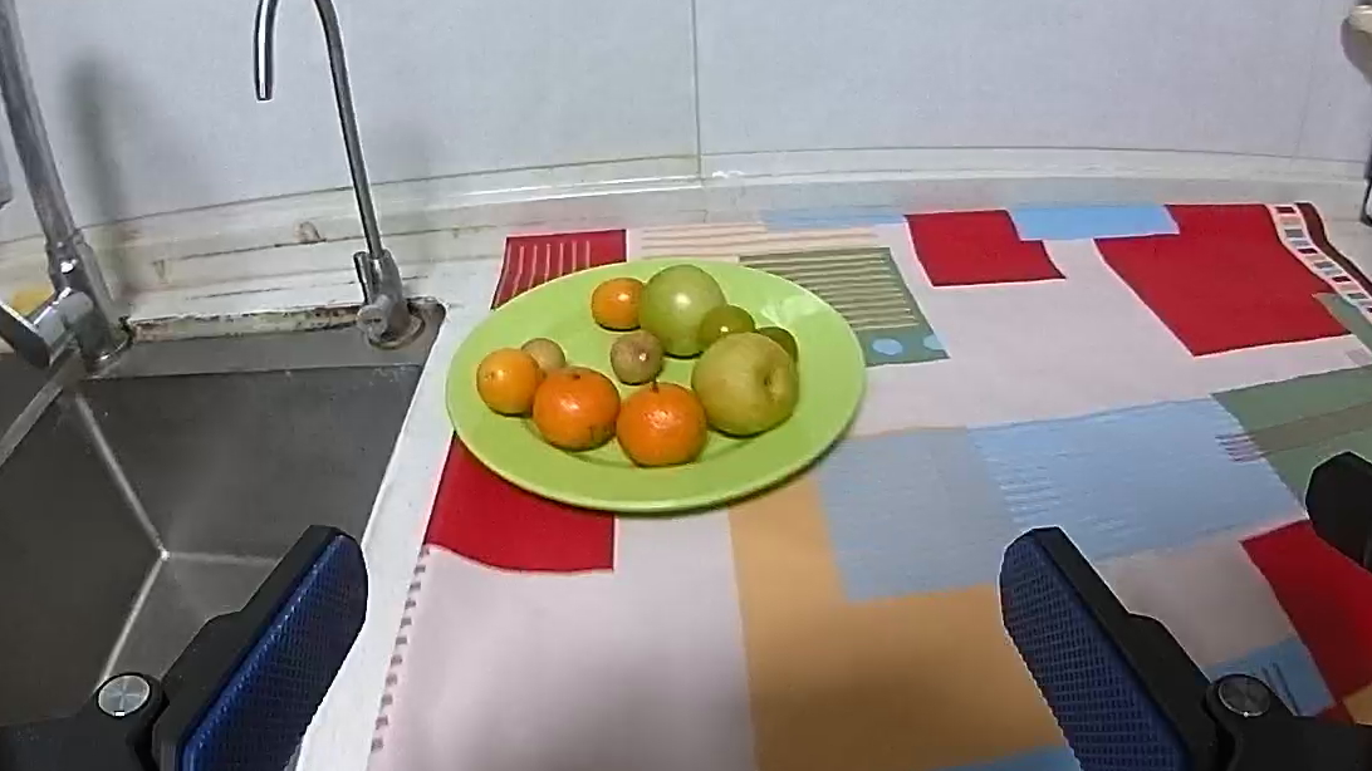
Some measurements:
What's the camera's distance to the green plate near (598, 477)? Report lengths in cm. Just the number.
33.9
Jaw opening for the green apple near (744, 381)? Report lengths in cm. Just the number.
4.7
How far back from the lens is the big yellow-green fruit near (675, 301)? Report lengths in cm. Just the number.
41.3
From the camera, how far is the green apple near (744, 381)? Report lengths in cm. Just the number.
35.1
